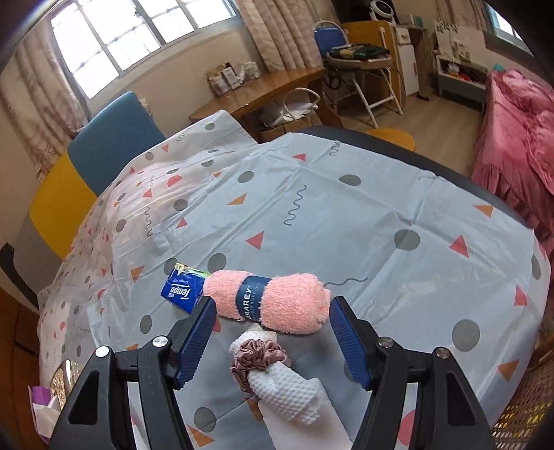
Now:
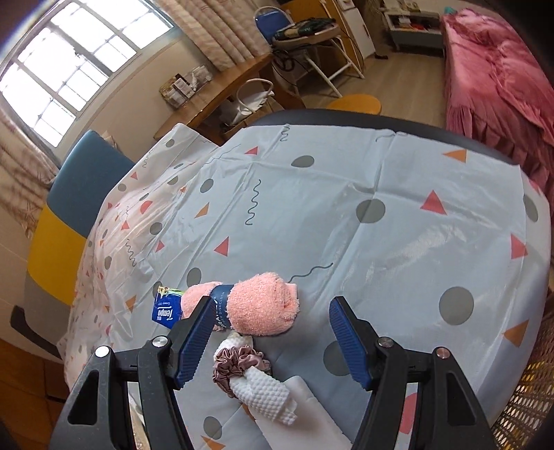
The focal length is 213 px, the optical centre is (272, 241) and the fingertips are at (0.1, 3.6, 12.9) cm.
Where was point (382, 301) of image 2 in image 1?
[406, 319]
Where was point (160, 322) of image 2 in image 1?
[170, 299]
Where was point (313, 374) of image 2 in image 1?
[332, 378]
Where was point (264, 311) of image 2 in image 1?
[303, 308]
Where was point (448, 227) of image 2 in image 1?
[468, 268]
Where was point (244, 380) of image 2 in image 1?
[266, 375]
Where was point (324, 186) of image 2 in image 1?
[368, 208]
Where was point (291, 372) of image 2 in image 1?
[311, 373]
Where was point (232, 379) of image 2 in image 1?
[252, 372]
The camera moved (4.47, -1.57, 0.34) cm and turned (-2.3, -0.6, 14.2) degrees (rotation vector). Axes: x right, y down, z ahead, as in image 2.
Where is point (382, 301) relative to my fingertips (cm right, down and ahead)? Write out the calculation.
In image 1: (406, 319)
Lens distortion: too large to triangulate
Depth ≈ 15.0 cm
Right of the camera ≈ 8.8 cm
Down from the camera ≈ 4.8 cm
From the fingertips = (right, down, depth) - fingertips = (8.8, 4.8, 15.0) - (0.1, 3.6, 12.9) = (8.7, 1.2, 2.1) cm
If I closed now, would that point be between the fingertips? no
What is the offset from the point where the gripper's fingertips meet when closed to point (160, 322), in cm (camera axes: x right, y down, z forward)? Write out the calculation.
In image 1: (170, 299)
Lens distortion: too large to triangulate
Depth ≈ 23.9 cm
Right of the camera ≈ -14.8 cm
Down from the camera ≈ 10.7 cm
From the fingertips = (right, down, depth) - fingertips = (-14.8, 10.7, 23.9) - (0.1, 3.6, 12.9) = (-14.9, 7.1, 11.0) cm
If I closed now, would that point be between the fingertips? no
